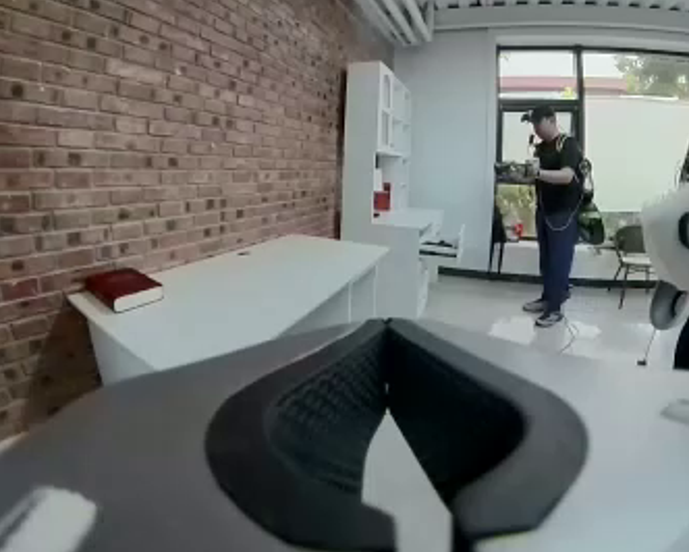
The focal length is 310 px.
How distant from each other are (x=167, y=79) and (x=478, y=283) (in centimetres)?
310.3

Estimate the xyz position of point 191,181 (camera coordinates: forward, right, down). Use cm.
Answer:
(115.0, -60.7, -33.7)

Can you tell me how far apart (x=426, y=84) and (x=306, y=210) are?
2.099m

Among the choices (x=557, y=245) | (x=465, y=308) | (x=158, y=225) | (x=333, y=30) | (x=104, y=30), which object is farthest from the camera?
(x=465, y=308)

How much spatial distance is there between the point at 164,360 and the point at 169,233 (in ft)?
2.079

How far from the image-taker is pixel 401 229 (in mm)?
2086

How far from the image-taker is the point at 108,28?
2.131 feet

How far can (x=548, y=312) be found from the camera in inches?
90.51

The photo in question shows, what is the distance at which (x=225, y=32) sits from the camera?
102.2 cm

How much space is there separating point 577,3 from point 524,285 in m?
3.012

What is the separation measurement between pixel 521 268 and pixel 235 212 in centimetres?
288.3

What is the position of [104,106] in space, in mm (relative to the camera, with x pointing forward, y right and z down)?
(758, -761, -451)

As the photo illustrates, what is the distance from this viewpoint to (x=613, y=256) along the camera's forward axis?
2602 mm

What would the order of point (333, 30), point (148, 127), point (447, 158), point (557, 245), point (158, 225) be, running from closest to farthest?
point (148, 127)
point (158, 225)
point (333, 30)
point (557, 245)
point (447, 158)

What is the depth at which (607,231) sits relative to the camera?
9.036 feet

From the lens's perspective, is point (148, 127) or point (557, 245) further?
point (557, 245)

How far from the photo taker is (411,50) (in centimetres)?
270.8

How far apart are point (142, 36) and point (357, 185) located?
158.8 centimetres

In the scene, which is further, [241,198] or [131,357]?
[241,198]

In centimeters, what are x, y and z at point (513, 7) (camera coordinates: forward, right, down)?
(204.0, 168.3, -256.4)

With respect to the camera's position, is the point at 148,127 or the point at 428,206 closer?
the point at 148,127

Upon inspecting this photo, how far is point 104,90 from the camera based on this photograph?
28.94 inches

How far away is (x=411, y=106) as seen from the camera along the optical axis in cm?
267.6
